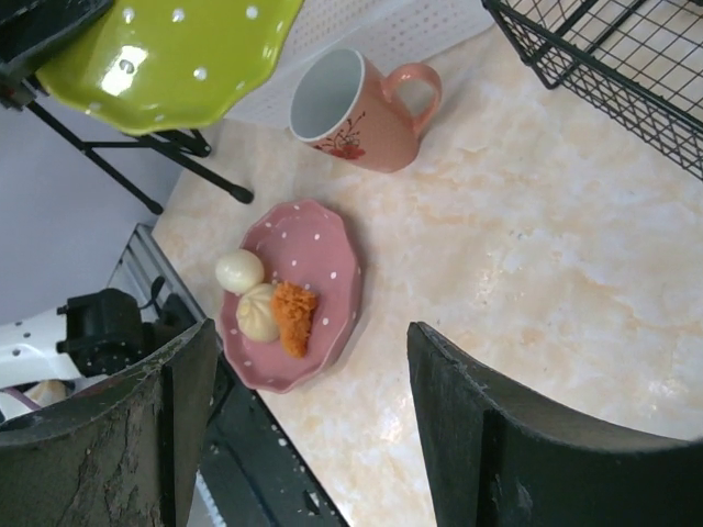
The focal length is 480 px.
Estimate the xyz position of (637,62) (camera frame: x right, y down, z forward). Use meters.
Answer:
(0.192, -0.135, 0.328)

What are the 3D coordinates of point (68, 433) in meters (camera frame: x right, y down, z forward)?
(-0.040, 0.024, 0.064)

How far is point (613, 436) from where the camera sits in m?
0.068

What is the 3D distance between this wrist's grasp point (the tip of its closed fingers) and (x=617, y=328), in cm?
23.0

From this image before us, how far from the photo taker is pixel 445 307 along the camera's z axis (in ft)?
1.236

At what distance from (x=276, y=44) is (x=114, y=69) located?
107 millimetres

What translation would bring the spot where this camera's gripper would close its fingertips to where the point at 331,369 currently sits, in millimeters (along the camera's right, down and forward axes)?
(-7, 76, 286)

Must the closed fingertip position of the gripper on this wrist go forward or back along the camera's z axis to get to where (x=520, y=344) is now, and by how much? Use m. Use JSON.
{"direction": "forward", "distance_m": 0.184}

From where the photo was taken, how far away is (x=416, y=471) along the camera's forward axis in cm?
35.6

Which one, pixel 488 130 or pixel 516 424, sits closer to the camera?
pixel 516 424

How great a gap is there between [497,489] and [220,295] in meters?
0.533

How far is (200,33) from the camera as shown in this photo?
293 mm

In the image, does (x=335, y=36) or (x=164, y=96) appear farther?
(x=335, y=36)

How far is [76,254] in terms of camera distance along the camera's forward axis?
2.448 ft

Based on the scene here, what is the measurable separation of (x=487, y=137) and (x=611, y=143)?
9.3cm

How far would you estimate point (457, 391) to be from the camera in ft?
0.319

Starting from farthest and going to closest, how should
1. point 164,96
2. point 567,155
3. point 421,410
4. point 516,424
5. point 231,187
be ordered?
point 231,187, point 567,155, point 164,96, point 421,410, point 516,424

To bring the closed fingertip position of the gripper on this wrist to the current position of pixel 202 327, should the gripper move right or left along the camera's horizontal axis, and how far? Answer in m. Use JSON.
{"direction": "left", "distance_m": 0.029}

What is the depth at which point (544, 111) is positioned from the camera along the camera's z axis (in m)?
0.364

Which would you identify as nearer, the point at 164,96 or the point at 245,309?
the point at 164,96

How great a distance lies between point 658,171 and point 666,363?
0.388 feet

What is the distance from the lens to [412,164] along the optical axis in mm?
434

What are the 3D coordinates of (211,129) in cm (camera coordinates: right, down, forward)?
(-21.0, -20.1, 69.9)

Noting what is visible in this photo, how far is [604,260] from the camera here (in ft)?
1.023

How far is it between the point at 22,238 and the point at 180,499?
747 millimetres

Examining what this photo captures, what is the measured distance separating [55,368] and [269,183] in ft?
0.999

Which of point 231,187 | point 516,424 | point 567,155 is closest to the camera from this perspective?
point 516,424
